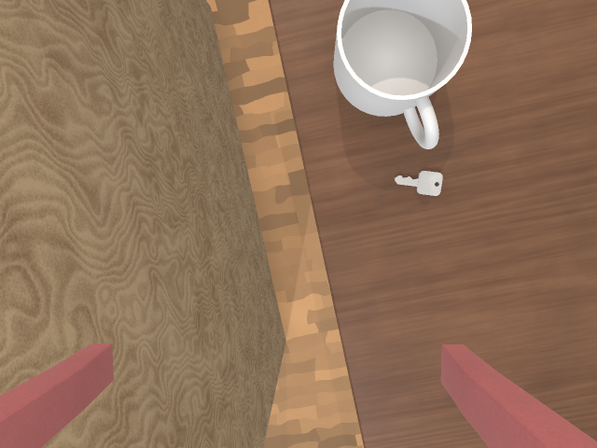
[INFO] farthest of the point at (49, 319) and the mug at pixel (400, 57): the mug at pixel (400, 57)
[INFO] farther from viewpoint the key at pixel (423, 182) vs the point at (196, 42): the point at (196, 42)
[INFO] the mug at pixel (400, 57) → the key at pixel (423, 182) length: 109 mm
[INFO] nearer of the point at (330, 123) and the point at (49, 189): the point at (49, 189)
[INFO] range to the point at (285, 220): 1256 mm
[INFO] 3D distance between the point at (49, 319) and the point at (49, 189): 96 mm
